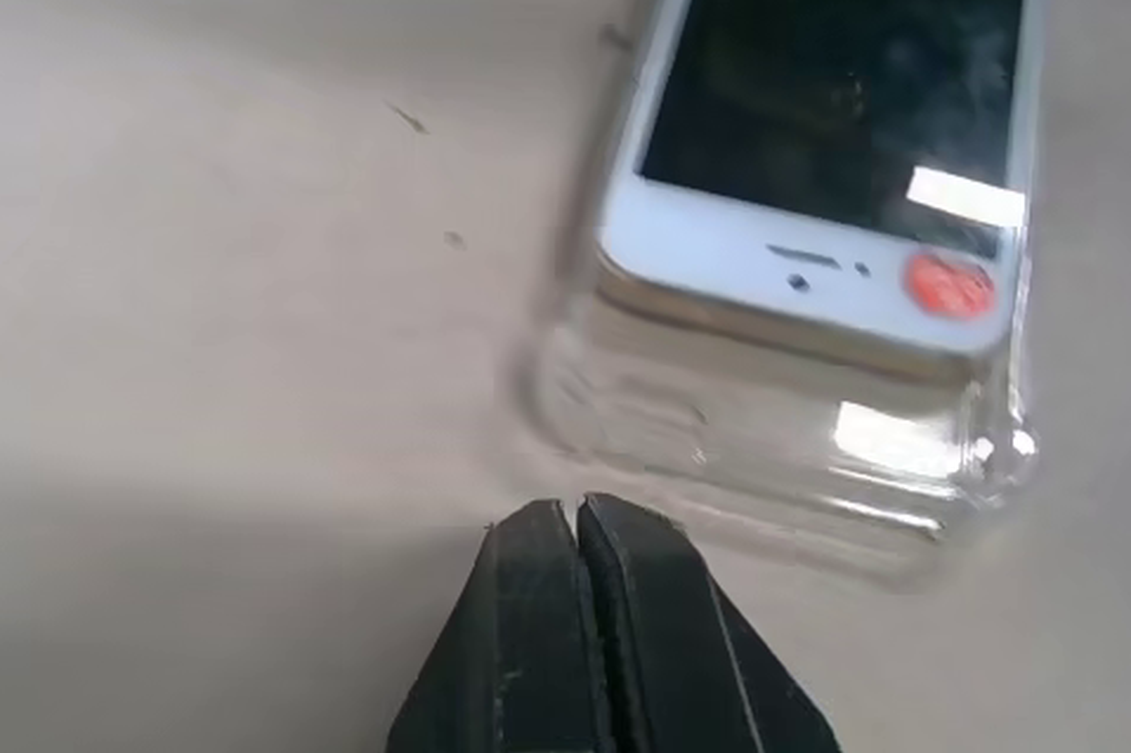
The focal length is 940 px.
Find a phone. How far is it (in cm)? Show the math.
Location: (820, 182)
Endpoints: (626, 119), (1033, 153)
Size in the image = √((1033 − 626)² + (153 − 119)²) = 408 px
True size ≈ 5.2 cm
Depth = focal length × true size / size in the image = 940 × 5.2 / 408 = 12.0 cm
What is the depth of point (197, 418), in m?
0.108
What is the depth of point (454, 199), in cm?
12.1
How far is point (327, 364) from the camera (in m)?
0.112
